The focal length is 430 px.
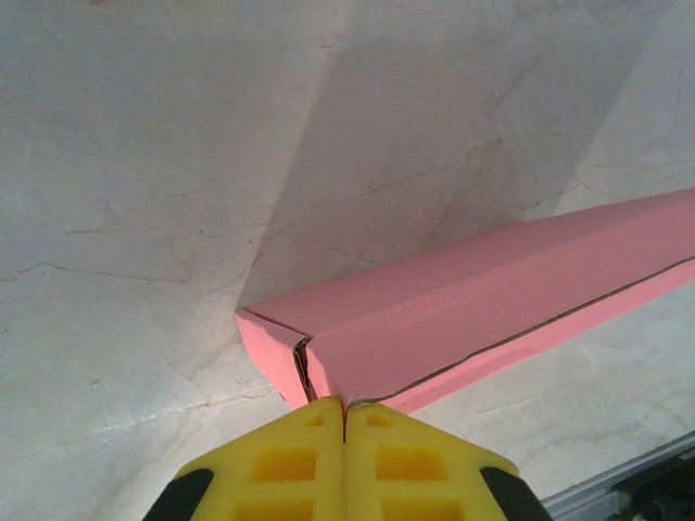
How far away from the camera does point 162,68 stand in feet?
0.641

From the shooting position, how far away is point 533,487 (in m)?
0.333

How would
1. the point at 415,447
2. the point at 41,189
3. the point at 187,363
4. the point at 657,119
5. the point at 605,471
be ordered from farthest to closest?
the point at 605,471
the point at 657,119
the point at 187,363
the point at 41,189
the point at 415,447

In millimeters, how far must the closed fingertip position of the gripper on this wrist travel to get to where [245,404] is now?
155

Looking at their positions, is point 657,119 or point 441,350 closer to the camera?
point 441,350

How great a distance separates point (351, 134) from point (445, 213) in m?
0.078

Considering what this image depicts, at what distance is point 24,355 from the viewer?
0.189 metres

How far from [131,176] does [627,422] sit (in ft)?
1.401

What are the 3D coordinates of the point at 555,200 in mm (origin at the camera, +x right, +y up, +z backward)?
(152, 44, -301)

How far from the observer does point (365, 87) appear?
0.235 m

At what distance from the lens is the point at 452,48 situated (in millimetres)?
253

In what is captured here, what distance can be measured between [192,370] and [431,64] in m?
0.217

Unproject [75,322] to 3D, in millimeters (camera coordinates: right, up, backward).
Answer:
(-123, -28, -195)

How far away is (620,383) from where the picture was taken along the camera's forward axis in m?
0.358

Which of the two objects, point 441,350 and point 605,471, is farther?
point 605,471

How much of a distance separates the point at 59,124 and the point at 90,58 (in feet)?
0.105

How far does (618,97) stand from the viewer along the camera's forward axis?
312 millimetres

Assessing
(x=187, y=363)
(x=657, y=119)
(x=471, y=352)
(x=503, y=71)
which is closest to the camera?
(x=471, y=352)

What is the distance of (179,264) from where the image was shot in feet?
0.688

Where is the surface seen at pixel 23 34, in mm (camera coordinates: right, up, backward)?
(-131, 94, -174)

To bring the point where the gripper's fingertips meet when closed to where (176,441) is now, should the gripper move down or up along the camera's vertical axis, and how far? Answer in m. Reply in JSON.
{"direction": "down", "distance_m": 0.058}

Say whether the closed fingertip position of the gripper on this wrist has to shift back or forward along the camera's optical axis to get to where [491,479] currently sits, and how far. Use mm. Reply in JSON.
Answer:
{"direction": "back", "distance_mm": 33}

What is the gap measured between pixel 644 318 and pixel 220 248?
13.93 inches

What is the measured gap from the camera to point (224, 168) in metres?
0.212

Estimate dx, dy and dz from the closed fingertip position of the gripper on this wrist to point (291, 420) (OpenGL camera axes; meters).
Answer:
(-0.010, 0.006, 0.014)

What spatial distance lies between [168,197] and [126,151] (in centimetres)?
2.7

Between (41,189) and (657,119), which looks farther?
(657,119)
